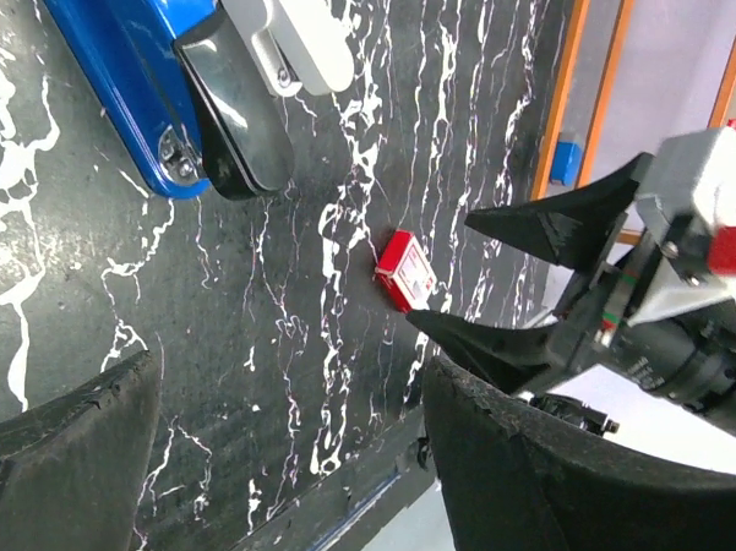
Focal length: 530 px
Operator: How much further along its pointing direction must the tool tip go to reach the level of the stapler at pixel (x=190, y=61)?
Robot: The forward distance from the fingertips along the gripper's pointing direction to the stapler at pixel (x=190, y=61) is 8.0 centimeters.
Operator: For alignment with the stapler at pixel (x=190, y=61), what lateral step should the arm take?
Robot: The left-right offset of the stapler at pixel (x=190, y=61) with respect to the end effector is 3.1 centimeters to the left.
